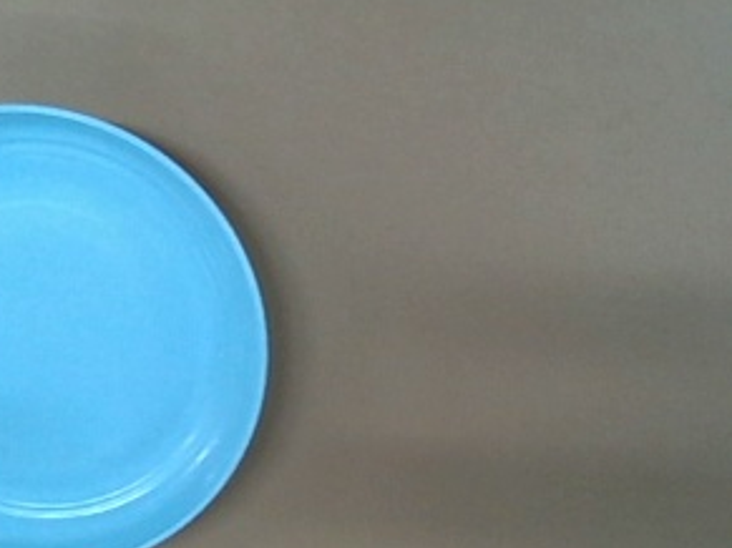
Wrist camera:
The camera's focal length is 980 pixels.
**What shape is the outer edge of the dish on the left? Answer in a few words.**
Round, a curved rim

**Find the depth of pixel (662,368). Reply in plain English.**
43.3 centimetres from the camera.

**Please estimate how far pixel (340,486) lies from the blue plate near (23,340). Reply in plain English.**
The distance is about 15.2 centimetres.

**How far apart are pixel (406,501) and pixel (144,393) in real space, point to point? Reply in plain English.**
About 12.6 centimetres, straight-line.

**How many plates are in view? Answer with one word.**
One

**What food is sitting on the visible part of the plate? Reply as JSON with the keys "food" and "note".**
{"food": null, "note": "The visible part of the plate is empty."}

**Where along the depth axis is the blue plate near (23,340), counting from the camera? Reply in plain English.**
40.4 centimetres or so.

